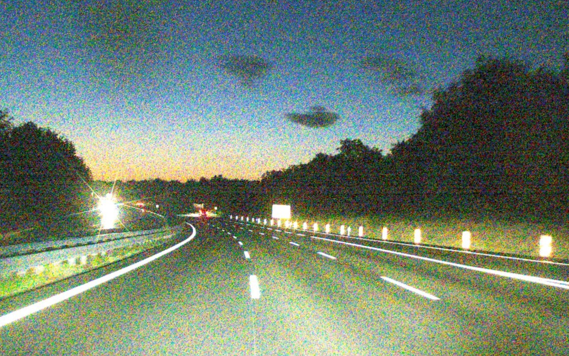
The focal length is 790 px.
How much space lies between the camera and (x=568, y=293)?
17412 mm

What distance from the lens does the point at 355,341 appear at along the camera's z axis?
10327 mm

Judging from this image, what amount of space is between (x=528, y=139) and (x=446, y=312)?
103ft

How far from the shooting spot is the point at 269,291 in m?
17.7

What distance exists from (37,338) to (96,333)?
0.78 m

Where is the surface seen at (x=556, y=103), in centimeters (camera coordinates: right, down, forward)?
(1633, -426, 4772)

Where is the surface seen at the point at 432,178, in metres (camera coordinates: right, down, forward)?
(11.62, 0.02, 62.10)

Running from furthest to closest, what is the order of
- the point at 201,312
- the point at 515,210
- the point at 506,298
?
the point at 515,210 > the point at 506,298 > the point at 201,312

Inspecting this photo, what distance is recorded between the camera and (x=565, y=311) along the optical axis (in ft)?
45.6

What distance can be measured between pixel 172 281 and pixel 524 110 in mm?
43080

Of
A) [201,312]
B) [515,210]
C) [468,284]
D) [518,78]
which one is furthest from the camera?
[518,78]

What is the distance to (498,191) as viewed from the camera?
5596cm

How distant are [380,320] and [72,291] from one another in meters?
7.80

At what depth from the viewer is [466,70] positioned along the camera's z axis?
2460 inches

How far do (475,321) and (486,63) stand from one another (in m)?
51.4

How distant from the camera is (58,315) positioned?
12.9 meters

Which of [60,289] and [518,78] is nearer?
[60,289]

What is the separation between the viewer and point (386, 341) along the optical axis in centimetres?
1042

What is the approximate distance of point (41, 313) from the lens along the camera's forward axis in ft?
43.4

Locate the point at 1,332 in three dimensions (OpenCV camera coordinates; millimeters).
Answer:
(-3904, 2027, 10883)

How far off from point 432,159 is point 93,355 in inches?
2250

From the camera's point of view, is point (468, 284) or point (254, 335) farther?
point (468, 284)
